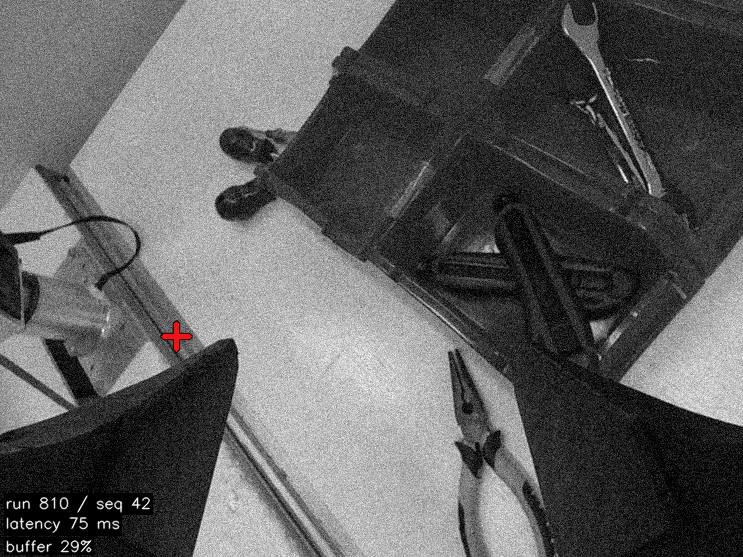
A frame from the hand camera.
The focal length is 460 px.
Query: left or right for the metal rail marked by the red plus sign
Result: Left
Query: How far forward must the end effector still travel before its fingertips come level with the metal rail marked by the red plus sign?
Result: 19.6 cm
